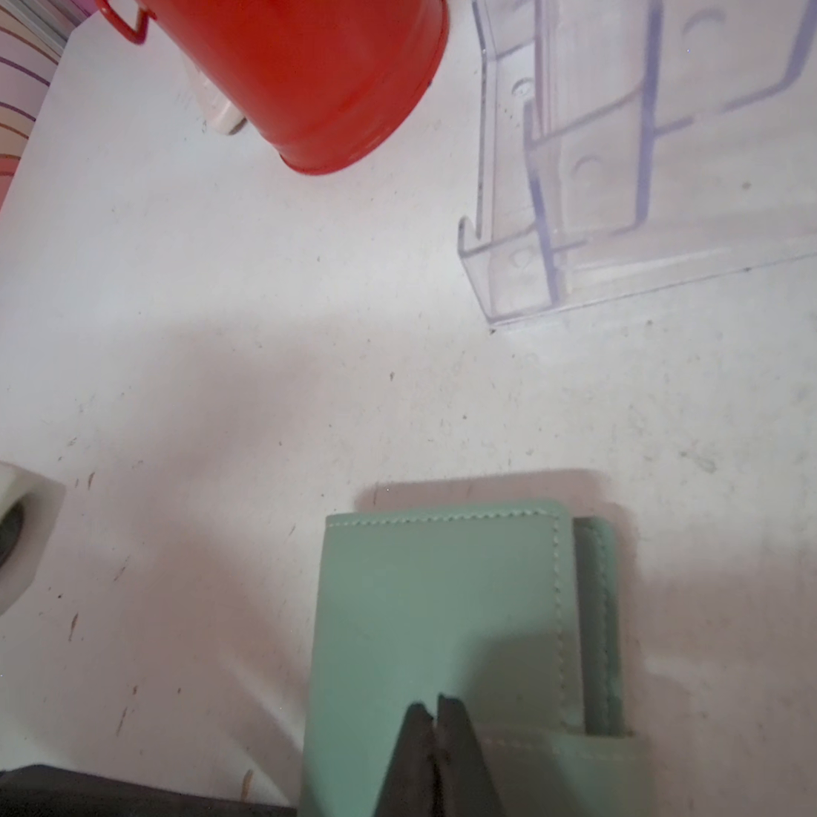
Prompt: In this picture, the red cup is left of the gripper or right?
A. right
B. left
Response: B. left

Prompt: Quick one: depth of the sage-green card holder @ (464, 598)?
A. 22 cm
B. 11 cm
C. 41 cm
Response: B. 11 cm

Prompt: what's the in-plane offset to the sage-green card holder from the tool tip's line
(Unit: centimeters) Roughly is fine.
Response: Right by 1 cm, up by 1 cm

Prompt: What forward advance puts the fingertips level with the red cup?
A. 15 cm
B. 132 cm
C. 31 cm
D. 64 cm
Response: A. 15 cm

